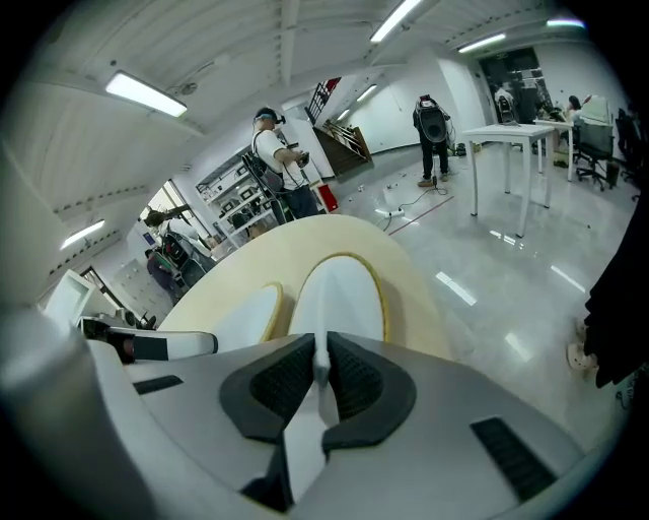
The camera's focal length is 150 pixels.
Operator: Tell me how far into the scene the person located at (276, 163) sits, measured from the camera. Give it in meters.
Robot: 1.11
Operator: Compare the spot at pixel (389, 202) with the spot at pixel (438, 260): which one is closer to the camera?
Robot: spot at pixel (438, 260)
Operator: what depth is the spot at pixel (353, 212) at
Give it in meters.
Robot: 2.47
